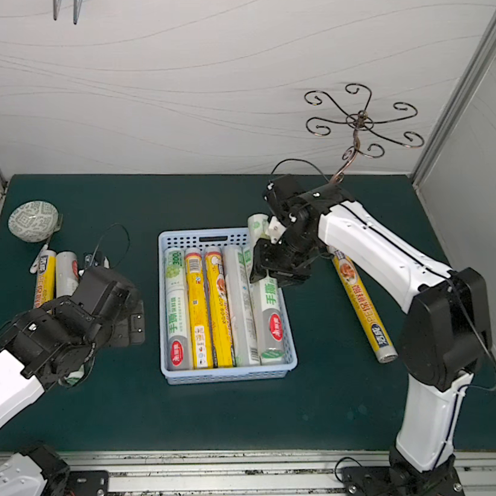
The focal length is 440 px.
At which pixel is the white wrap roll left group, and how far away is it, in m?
(235, 275), 0.981 m
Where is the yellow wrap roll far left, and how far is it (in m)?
(46, 261), 1.013 m
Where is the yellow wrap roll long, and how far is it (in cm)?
(197, 291), 96.3 cm
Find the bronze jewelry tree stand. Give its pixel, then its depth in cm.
(359, 120), 90.4 cm
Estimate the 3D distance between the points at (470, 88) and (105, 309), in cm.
98.2
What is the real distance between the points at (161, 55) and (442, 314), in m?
0.754
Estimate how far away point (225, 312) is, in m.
0.935
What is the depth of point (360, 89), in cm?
97.0
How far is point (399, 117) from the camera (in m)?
0.911
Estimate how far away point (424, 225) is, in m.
1.153
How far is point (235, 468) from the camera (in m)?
0.782
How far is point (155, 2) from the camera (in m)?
0.901
